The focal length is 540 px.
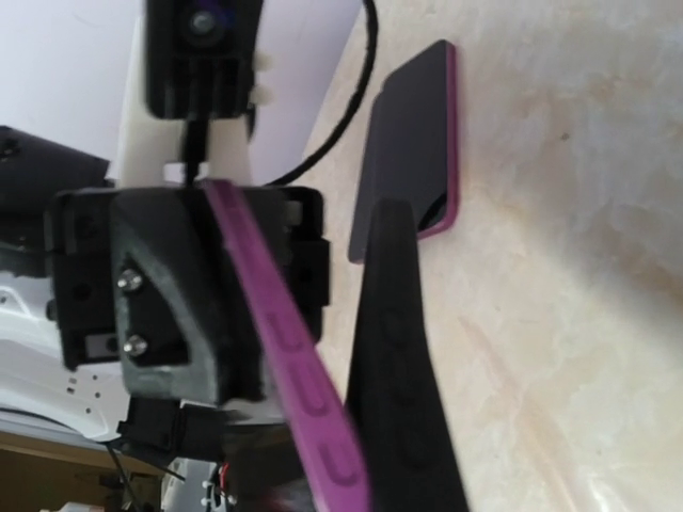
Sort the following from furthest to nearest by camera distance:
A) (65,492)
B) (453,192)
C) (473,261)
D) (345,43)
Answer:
(65,492) → (345,43) → (453,192) → (473,261)

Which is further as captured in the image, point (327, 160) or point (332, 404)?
point (327, 160)

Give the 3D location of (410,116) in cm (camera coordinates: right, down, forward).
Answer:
(5.1, -9.6, 36.7)

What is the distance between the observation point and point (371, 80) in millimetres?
498

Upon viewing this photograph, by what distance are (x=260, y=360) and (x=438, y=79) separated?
0.290 metres

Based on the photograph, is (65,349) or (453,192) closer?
(65,349)

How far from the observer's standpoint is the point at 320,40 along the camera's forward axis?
63.3 cm

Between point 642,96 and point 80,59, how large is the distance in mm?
587

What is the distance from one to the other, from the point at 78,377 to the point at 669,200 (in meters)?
0.511

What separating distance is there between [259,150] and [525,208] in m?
0.481

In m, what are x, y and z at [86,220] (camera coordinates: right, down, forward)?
(-0.080, -0.012, 0.165)

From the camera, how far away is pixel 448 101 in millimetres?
336

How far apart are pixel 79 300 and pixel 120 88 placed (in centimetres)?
50.4

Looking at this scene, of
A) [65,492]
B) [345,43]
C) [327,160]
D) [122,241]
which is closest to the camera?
[122,241]

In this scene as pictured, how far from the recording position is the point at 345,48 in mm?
601

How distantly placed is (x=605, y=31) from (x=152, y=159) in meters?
0.207

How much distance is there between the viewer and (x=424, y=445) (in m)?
0.067

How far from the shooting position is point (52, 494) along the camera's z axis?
5049mm

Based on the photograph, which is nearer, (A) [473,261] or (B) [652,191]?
(B) [652,191]

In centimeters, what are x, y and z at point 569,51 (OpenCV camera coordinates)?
(11.5, -10.1, 24.8)

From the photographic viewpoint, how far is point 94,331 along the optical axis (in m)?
0.182

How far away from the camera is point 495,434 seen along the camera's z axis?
0.237 metres

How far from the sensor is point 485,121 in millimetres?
306
